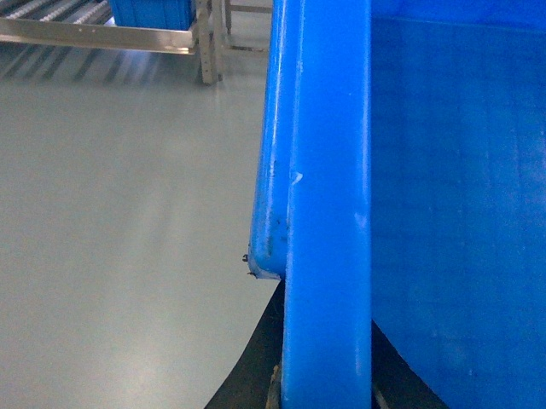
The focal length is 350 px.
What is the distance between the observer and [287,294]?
0.06 m

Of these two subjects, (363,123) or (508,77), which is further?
(508,77)

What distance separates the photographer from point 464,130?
0.25 meters

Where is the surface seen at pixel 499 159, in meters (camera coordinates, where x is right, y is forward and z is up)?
(0.156, 0.245, 0.038)

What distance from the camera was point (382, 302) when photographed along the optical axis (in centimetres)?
21.7

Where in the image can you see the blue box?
(154,11)

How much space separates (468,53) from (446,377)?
0.23 meters

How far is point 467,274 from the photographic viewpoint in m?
0.23

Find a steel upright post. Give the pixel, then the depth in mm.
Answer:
(208, 43), 1641 mm

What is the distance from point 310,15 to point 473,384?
229 mm

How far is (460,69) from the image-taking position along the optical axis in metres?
0.26

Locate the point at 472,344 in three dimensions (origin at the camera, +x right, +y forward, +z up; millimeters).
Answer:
(120, 215, -83)

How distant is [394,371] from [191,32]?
1.68 meters

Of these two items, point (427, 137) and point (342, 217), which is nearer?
point (342, 217)

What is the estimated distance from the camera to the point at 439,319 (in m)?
0.22

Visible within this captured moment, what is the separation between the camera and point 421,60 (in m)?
0.26

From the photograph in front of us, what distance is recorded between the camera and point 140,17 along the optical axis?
144.6cm

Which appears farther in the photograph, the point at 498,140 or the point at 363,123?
the point at 498,140

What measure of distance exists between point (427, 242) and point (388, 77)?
12.3cm
